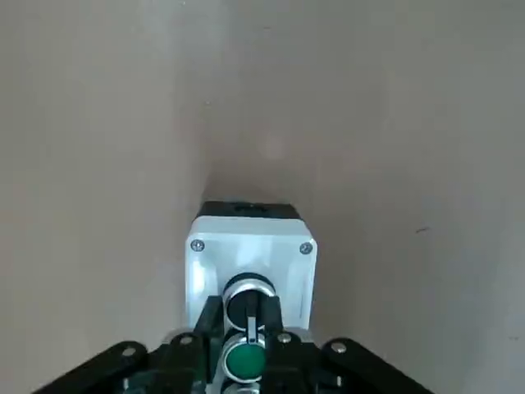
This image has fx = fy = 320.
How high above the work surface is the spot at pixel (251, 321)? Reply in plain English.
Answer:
Relative to the work surface, the height of the spot at pixel (251, 321) is 8.3 cm.
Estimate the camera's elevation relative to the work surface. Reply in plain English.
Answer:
The camera is 22.1 cm above the work surface.
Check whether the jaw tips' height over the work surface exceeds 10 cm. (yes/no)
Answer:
No
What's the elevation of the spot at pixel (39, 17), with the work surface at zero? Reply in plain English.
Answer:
Relative to the work surface, the height of the spot at pixel (39, 17) is 0.0 cm.
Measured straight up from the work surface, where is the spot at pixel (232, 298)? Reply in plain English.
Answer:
Relative to the work surface, the height of the spot at pixel (232, 298) is 7.9 cm.
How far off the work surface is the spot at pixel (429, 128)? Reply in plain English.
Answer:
The spot at pixel (429, 128) is 0.0 cm above the work surface.
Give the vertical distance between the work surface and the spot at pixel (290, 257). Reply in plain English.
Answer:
The spot at pixel (290, 257) is 6.7 cm above the work surface.
